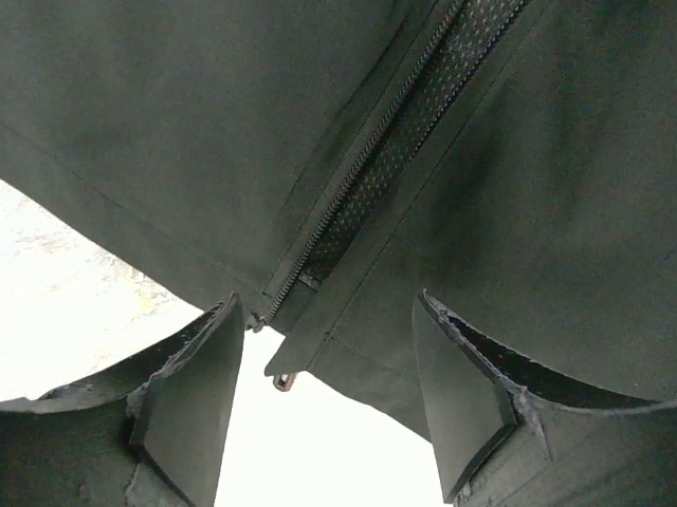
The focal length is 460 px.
Depth check: which is nearer the camera, the surface at (257, 126) or the surface at (671, 26)?
1) the surface at (671, 26)
2) the surface at (257, 126)
Answer:
1
please estimate depth for the surface at (237, 446)
1) 6.0 inches
2) 4.1 inches
3) 8.9 inches
Answer:
3
What's the depth to the surface at (212, 23)?
1) 9.8 inches
2) 6.1 inches
Answer:
2
Is the surface at (644, 390) in excess of 3 inches from the lens?
1) Yes
2) No
Answer:
1
Camera distance of the surface at (580, 29)?
1) 1.7 inches
2) 5.3 inches
3) 0.9 inches
4) 3.0 inches
Answer:
2
